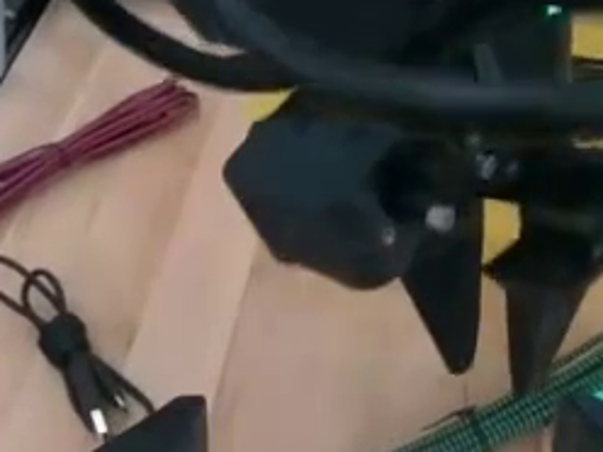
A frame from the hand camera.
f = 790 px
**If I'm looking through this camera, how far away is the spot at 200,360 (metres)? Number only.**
0.352

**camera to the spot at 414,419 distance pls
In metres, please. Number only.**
0.319

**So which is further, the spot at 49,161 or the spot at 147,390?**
spot at 49,161

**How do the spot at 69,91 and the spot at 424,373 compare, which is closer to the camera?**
spot at 424,373

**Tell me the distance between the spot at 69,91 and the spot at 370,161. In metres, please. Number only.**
0.354

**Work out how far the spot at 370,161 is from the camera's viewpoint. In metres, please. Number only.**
0.183

